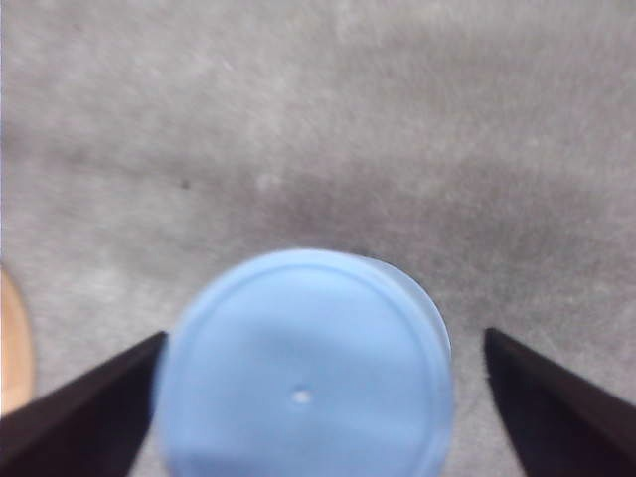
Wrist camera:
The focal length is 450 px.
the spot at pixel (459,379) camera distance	7.2 in
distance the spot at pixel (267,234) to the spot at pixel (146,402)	4.4 in
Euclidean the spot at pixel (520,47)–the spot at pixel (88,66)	8.3 in
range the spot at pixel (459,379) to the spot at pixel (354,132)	4.6 in
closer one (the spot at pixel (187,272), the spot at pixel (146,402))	The spot at pixel (146,402)
